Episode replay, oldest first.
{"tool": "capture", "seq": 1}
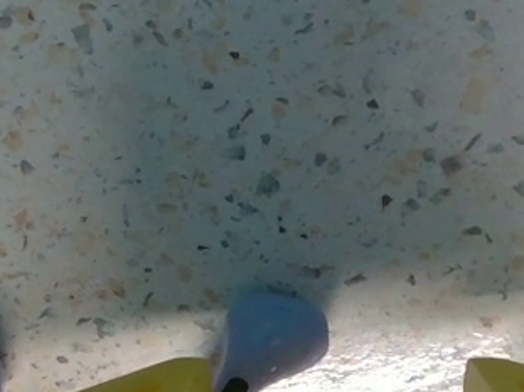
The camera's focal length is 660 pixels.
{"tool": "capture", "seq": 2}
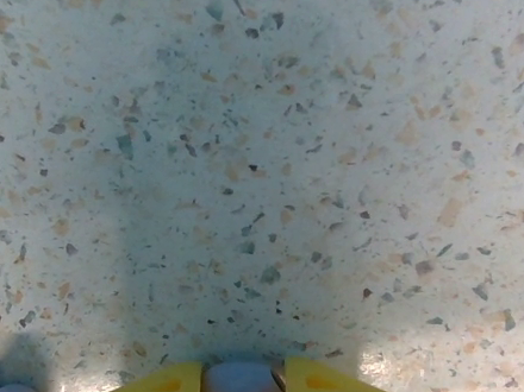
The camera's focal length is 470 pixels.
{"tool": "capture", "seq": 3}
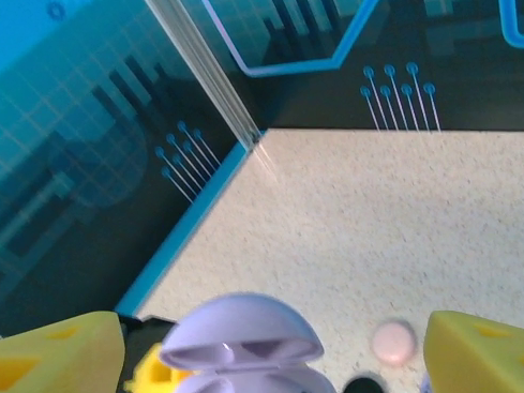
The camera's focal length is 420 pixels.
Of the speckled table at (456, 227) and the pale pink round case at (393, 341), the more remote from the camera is the speckled table.
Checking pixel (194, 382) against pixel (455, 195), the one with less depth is pixel (194, 382).
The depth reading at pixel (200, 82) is 0.869 metres.
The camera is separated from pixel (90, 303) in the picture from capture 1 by 0.112 metres.
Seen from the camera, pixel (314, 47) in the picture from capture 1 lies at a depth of 0.099 metres.
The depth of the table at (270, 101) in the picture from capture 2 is 0.081 metres.
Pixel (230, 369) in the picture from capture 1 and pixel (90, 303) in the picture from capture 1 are 0.027 metres apart.
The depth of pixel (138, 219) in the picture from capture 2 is 0.084 metres.
